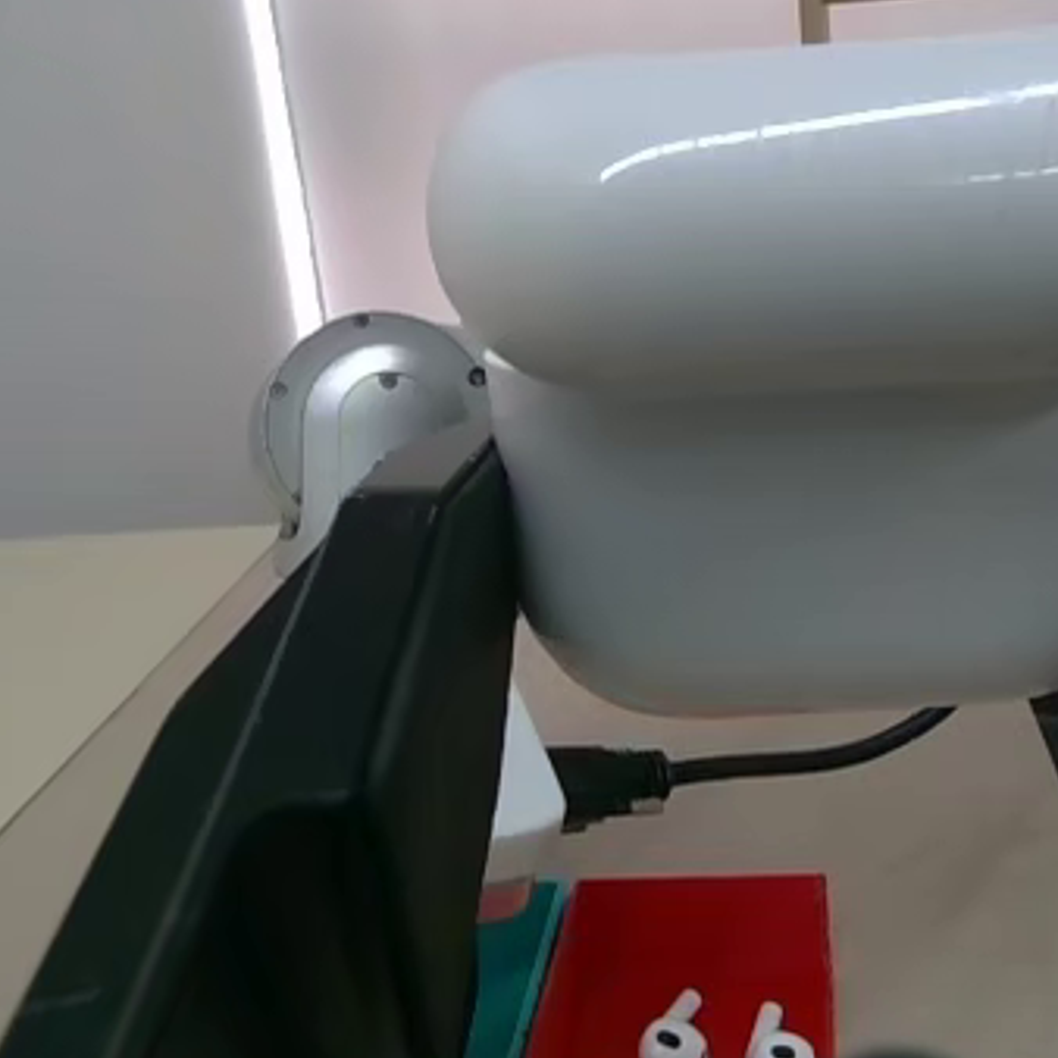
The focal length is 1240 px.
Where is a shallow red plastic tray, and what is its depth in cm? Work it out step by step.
Location: (746, 940)
Endpoints: (549, 979), (831, 979)
Size in pixels = 831 - 549 = 282 px
True size ~ 7.7 cm
Depth = focal length * true size / size in pixels = 1240 * 7.7 / 282 = 33.9 cm
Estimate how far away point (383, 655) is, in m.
0.066
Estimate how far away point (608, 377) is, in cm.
7.8
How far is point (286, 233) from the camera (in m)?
1.159
